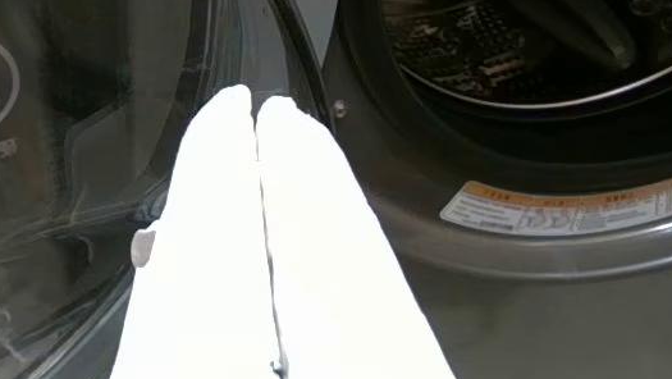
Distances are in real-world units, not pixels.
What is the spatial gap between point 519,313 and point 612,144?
150 mm

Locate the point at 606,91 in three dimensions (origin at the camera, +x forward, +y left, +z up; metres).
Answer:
(0.743, -0.218, 0.083)

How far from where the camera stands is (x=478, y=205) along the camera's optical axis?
0.656 m

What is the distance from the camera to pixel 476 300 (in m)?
0.686

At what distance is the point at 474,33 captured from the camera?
1017mm

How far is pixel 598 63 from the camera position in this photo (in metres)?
0.879

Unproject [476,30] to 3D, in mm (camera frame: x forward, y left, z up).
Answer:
(1026, -160, 190)

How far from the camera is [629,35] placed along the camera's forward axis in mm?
875

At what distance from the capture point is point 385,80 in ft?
1.812

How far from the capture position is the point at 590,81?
2.480ft

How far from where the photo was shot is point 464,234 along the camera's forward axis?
65.7cm

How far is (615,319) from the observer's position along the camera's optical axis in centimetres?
74.5

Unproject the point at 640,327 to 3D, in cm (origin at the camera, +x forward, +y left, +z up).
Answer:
(76.4, -25.1, -11.5)
